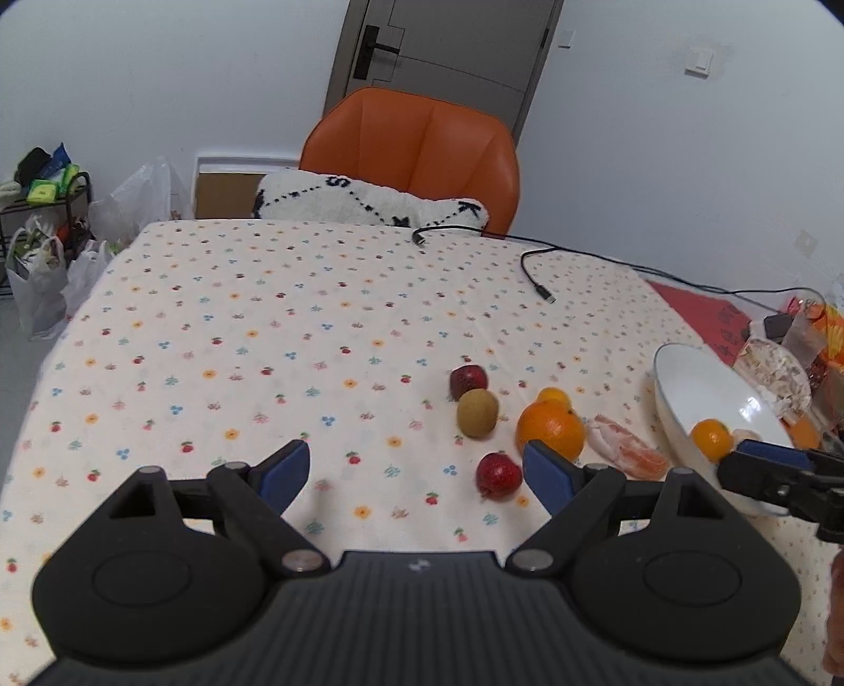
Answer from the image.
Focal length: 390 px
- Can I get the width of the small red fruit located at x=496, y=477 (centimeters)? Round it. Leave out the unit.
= 2
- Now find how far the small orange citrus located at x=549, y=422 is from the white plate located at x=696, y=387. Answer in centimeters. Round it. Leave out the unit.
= 23
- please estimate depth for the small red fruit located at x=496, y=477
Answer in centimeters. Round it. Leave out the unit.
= 19
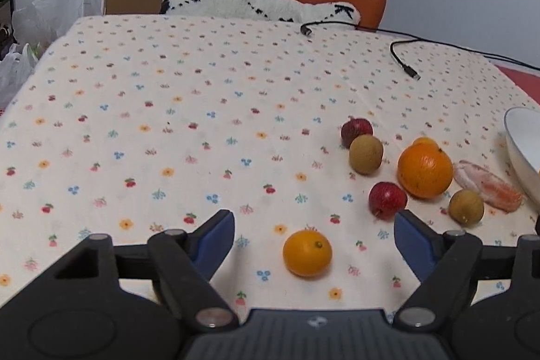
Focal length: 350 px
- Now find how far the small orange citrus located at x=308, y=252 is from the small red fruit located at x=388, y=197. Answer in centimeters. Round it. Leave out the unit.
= 7
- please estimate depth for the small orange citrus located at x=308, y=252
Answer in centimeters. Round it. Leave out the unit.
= 17
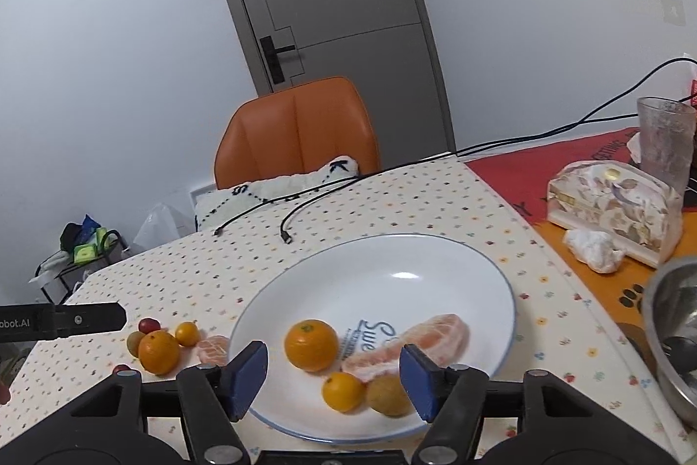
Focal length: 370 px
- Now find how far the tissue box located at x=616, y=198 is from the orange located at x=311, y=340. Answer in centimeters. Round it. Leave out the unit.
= 29
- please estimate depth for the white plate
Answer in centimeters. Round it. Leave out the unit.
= 32
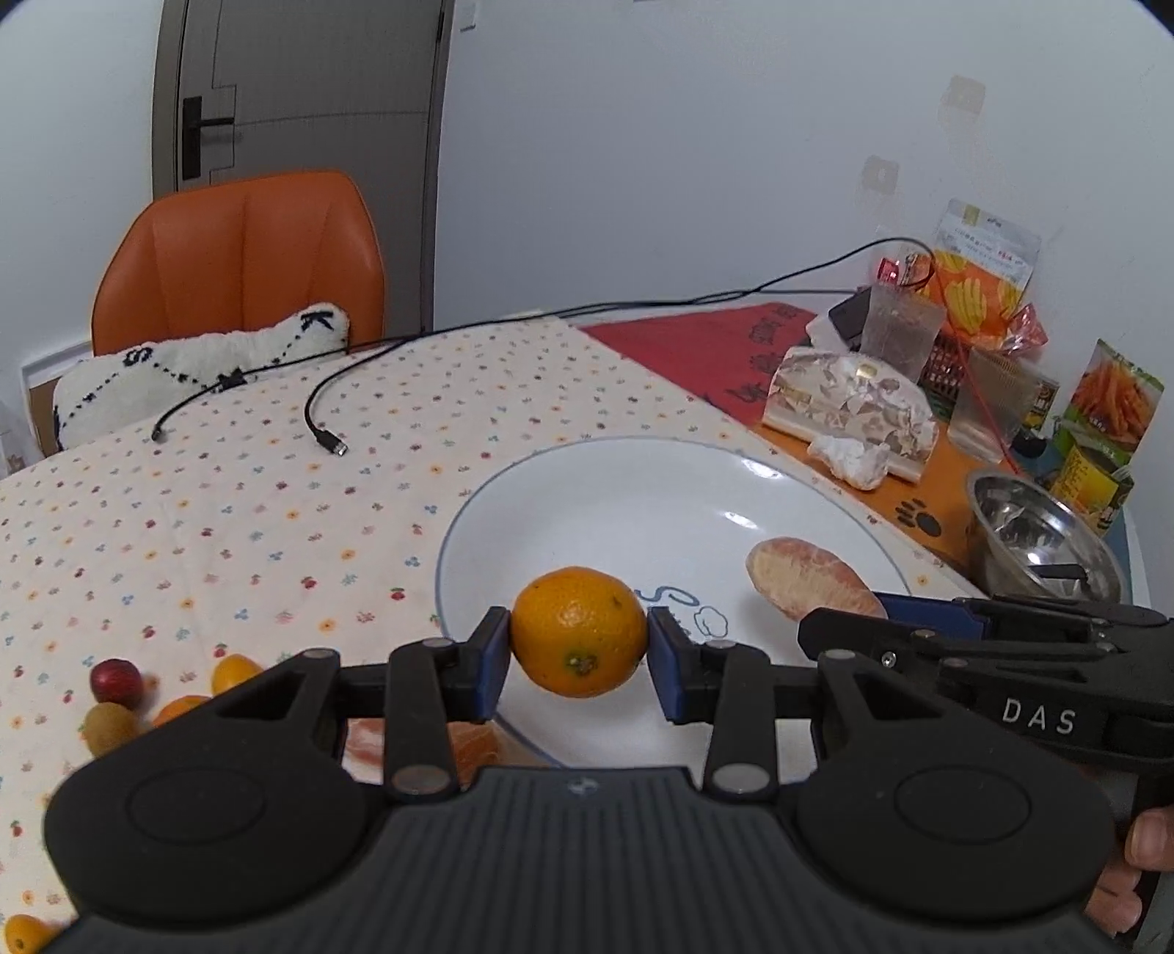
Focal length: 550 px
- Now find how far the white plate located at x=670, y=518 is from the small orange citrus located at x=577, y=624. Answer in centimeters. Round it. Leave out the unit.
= 15
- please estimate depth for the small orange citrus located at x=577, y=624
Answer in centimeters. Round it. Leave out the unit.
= 14
